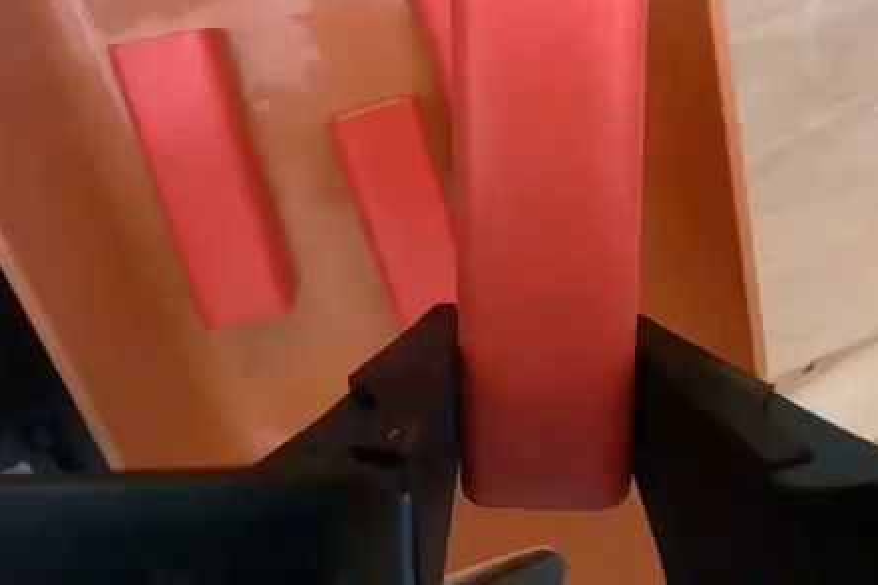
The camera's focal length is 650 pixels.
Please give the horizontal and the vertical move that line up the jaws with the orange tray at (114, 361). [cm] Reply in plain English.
That's 9.3 cm left and 2.1 cm down.
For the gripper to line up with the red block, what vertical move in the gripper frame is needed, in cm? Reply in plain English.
Estimate: 3.0 cm up.
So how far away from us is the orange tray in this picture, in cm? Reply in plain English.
14.4 cm from the camera.
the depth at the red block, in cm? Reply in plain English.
It's roughly 8.2 cm from the lens.
